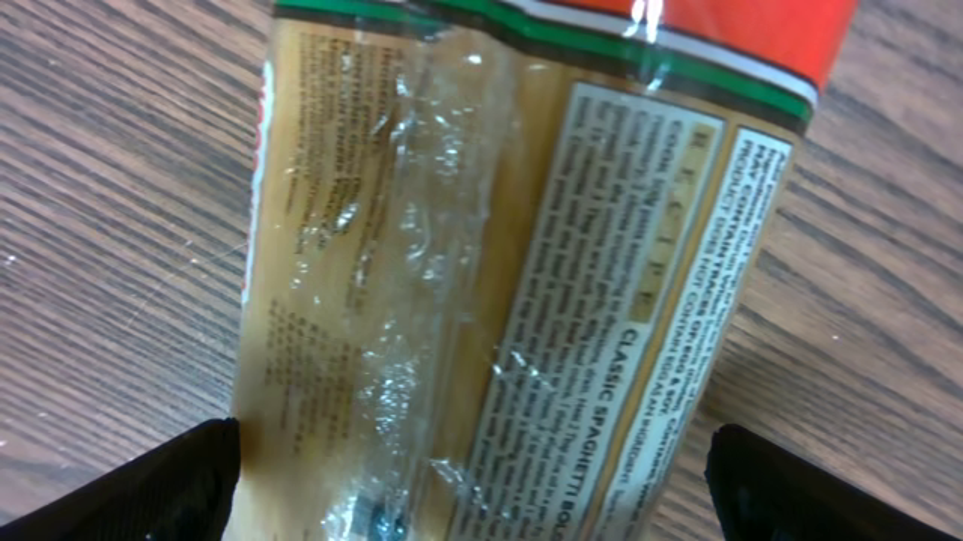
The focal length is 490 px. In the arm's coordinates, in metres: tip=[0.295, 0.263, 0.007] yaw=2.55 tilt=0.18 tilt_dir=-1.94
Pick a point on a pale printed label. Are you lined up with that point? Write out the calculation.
Pale printed label: pixel (637, 148)
Spot straight below the gripper: (476, 447)
Offset right in the image ≈ 0.021 m
Offset up in the image ≈ 0.057 m
Image right, in the arm's axes = (cos(yaw), sin(yaw)) = (cos(2.55), sin(2.55)) = (-0.830, 0.558)
Image up, in the arm's axes = (-sin(yaw), cos(yaw)) = (-0.558, -0.830)
Move = offset right × image right + offset up × image up = 0.021 × (-0.830, 0.558) + 0.057 × (-0.558, -0.830) = (-0.049, -0.036) m
Target = tip + move = (0.295, 0.263) + (-0.049, -0.036) = (0.246, 0.227) m
Distance to move = √((-0.049)² + (-0.036)²) = 0.061 m
Lined up (within 0.02 m)? 0.061 ≥ 0.02, so no
